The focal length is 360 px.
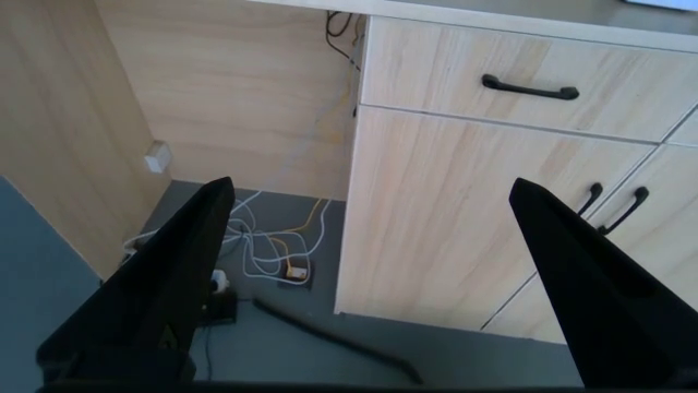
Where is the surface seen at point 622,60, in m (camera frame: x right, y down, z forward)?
(0.335, -0.179, 0.460)

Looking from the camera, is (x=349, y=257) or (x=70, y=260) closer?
(x=349, y=257)

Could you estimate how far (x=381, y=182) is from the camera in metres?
0.67

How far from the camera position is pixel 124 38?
1020 mm

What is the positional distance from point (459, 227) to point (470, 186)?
0.397 feet

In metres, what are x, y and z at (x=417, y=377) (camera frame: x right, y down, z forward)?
(0.188, 0.499, 1.066)

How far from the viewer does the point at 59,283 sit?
3.892 feet

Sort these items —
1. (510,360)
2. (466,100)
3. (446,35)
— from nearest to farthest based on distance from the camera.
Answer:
(446,35) < (466,100) < (510,360)

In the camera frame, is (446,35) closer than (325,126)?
Yes

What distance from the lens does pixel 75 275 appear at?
3.954 ft

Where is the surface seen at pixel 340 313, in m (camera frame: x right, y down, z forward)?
(-0.035, 0.349, 1.173)

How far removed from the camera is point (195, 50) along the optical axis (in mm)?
1025

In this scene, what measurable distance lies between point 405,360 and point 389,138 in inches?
30.33

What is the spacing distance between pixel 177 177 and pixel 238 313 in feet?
2.04

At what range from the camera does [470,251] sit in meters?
0.81

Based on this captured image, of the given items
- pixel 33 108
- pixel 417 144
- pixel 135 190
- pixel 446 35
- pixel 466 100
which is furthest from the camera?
pixel 135 190

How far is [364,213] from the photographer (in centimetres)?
74.5

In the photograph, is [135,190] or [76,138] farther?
[135,190]

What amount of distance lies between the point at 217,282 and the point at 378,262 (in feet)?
1.93

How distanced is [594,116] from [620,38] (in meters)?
0.11

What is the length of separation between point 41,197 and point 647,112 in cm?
124.0

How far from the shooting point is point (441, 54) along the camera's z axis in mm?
478

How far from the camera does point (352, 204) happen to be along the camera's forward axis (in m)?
0.73
